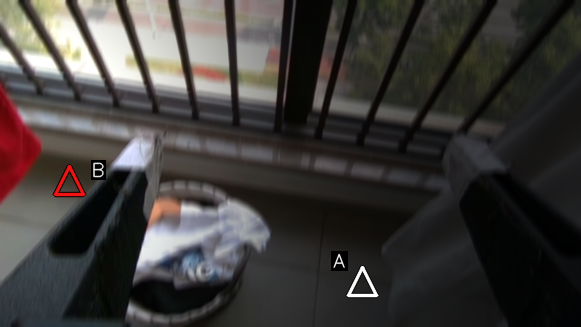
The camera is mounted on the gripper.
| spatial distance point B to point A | 962mm |
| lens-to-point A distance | 1064mm |
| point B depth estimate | 1151mm |
